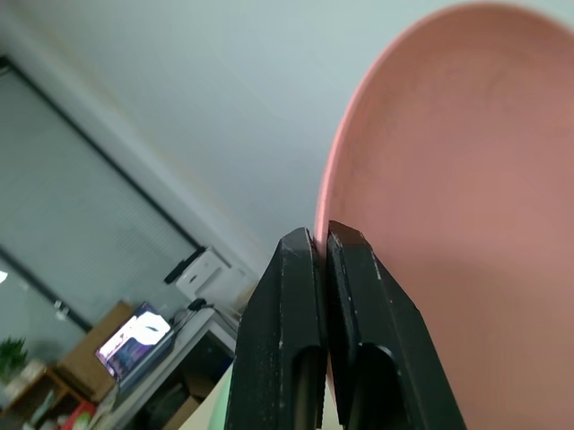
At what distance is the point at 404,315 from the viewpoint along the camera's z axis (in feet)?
0.210

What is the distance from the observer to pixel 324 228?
0.279ft

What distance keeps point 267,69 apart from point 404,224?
83.8 centimetres

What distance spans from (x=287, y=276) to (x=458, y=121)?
110 mm

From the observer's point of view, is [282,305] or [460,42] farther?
[460,42]

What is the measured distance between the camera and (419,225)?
4.83 inches

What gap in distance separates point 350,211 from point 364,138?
2.4 cm

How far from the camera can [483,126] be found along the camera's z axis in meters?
0.145

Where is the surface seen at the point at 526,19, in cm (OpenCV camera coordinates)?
(9.1, -7.3, 13.0)

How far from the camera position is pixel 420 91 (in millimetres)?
126

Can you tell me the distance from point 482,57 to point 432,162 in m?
0.048

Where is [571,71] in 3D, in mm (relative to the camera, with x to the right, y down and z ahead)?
(119, -59, 143)

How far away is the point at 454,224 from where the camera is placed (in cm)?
12.8

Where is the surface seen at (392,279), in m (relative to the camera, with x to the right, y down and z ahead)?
(0.021, 0.013, 0.069)

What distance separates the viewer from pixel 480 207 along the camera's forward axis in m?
0.135

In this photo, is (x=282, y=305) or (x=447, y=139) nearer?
(x=282, y=305)

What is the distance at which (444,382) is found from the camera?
58 mm

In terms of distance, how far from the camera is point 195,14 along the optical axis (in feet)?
2.912

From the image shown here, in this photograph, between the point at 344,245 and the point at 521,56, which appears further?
the point at 521,56

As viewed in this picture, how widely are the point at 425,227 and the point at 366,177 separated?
3.0cm

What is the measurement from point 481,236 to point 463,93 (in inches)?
2.21
